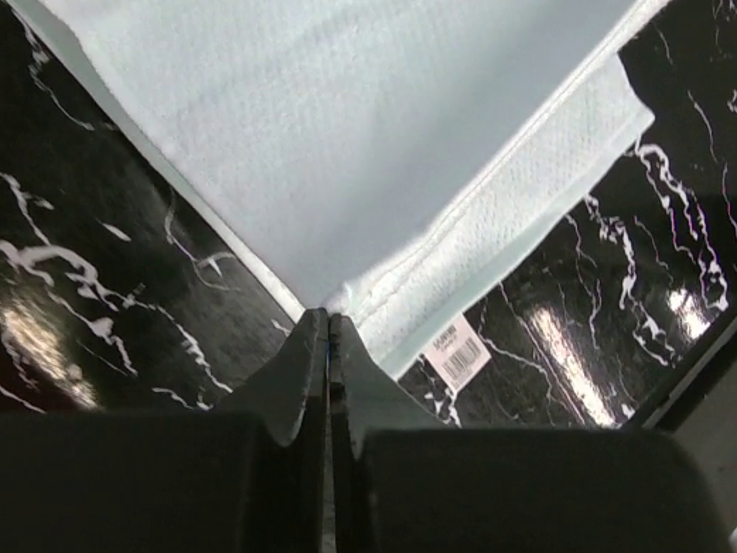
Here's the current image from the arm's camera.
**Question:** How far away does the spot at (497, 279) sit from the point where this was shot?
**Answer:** approximately 0.300 m

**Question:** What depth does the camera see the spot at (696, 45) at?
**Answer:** approximately 0.340 m

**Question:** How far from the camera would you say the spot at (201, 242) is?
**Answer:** approximately 0.231 m

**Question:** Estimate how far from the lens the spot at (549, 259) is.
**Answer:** approximately 0.317 m

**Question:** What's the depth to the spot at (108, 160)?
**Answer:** approximately 0.209 m

